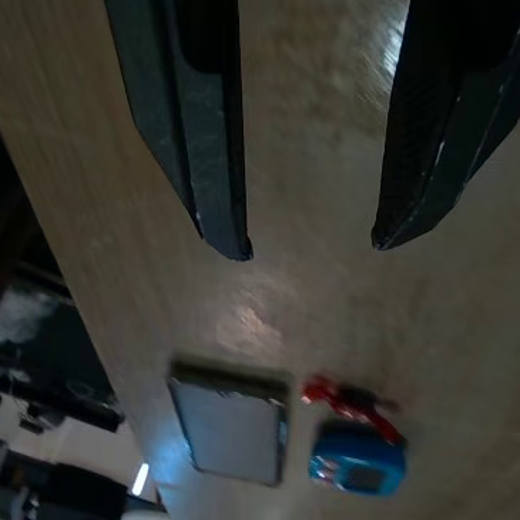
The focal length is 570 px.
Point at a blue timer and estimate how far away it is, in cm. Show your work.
Pixel: (352, 460)
Endpoints: (315, 445), (405, 473)
Size in pixels = sqrt((405 - 315)^2 + (473 - 445)^2) = 94 px
Physical size ≈ 5.7 cm
Distance from the camera = focal length * physical size / size in pixels = 570 * 5.7 / 94 = 34.6 cm
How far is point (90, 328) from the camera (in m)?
0.31
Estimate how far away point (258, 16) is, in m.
0.15
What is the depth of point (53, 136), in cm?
19.9
